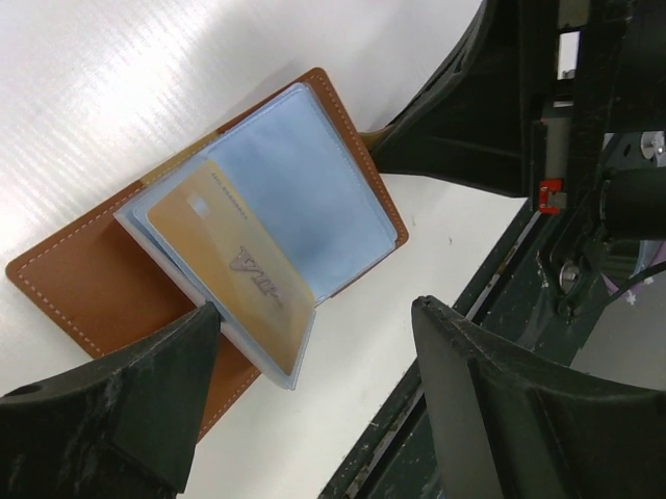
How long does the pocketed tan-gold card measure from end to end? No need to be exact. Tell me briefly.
Estimated 8 centimetres.
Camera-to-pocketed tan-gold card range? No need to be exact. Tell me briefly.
Somewhere near 16 centimetres.
